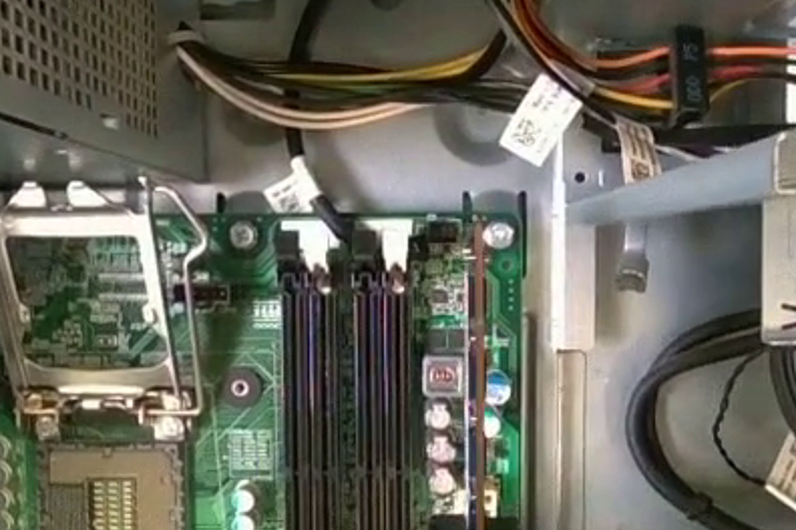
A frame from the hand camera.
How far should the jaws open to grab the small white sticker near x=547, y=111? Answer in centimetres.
1.3
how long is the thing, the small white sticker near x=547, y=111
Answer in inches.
0.8
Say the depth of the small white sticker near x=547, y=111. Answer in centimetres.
19.7
